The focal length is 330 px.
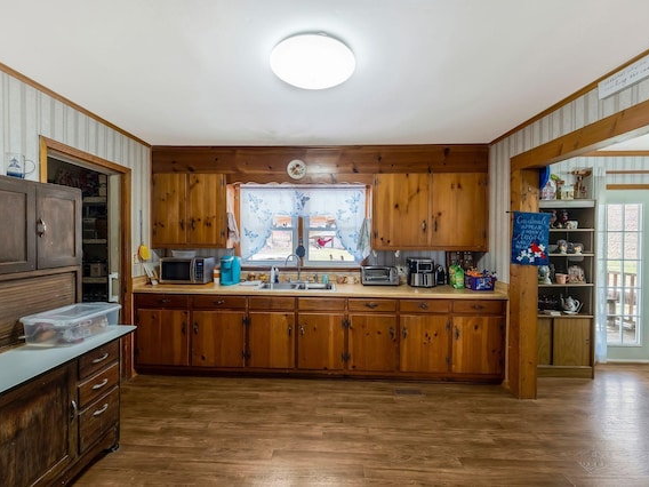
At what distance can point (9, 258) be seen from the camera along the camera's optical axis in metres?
1.61

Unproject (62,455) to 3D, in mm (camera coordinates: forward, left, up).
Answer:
(1660, 1392, -1123)

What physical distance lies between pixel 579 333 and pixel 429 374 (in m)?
1.69

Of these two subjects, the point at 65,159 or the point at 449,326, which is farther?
the point at 449,326

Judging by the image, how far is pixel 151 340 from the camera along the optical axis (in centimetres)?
328

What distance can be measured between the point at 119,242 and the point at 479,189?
3.77 m

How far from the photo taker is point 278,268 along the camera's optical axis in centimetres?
391

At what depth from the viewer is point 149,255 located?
3463 millimetres

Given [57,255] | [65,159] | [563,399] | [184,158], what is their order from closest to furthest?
[57,255] → [65,159] → [563,399] → [184,158]

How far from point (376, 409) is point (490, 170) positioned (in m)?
2.66

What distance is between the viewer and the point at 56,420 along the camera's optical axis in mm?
1619

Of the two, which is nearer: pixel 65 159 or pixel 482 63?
pixel 482 63

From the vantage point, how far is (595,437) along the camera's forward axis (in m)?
2.47

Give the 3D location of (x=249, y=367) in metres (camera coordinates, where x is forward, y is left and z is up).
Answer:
(3.29, 0.77, -1.26)

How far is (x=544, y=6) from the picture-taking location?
1.47 m

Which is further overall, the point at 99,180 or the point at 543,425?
the point at 99,180

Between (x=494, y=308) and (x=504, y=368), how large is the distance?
600 millimetres

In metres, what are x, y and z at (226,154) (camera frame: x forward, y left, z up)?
(3.59, 1.10, 0.99)

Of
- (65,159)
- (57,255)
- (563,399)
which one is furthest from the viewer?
(563,399)

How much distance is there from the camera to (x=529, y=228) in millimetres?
2989

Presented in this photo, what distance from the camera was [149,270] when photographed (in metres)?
3.49

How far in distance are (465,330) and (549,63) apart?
2.30 metres

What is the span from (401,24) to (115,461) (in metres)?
3.00
